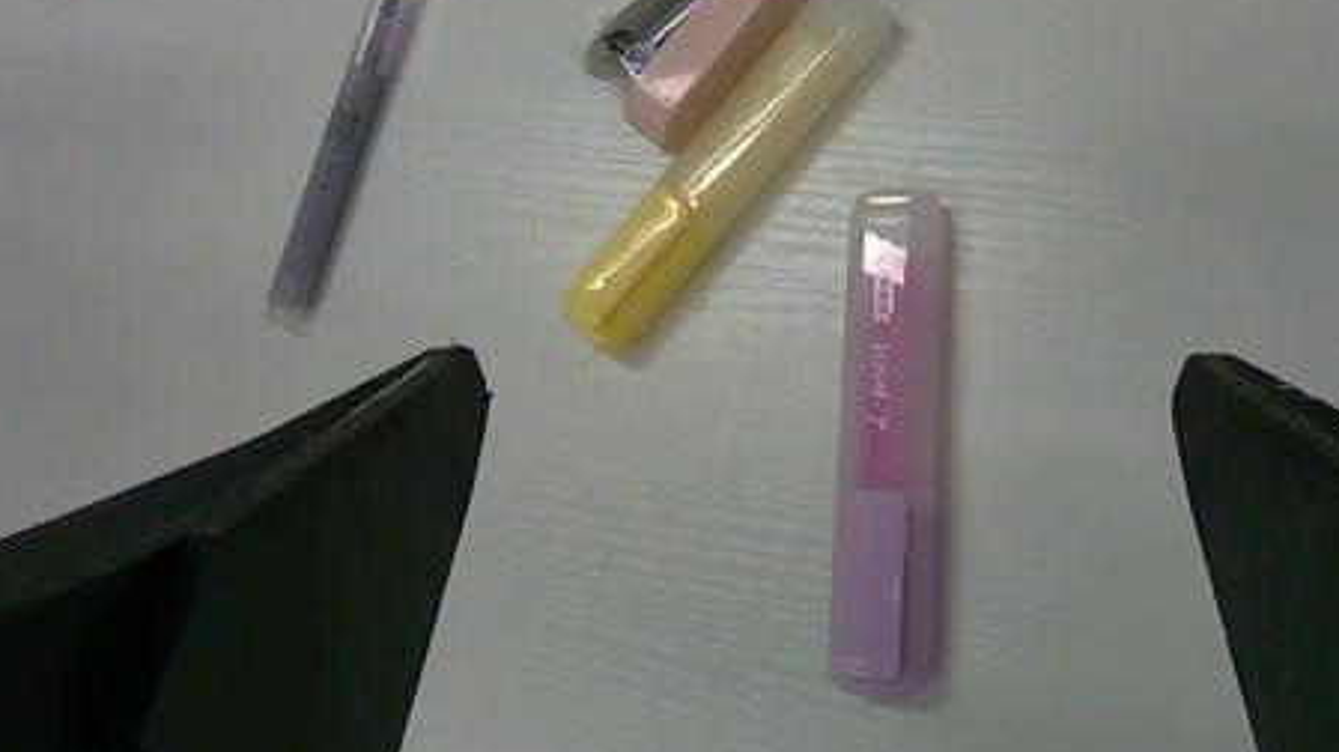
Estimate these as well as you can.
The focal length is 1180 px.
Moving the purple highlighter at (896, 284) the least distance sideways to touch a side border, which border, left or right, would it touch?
right
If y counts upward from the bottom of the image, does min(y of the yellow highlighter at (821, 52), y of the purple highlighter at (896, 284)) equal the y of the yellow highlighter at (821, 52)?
no
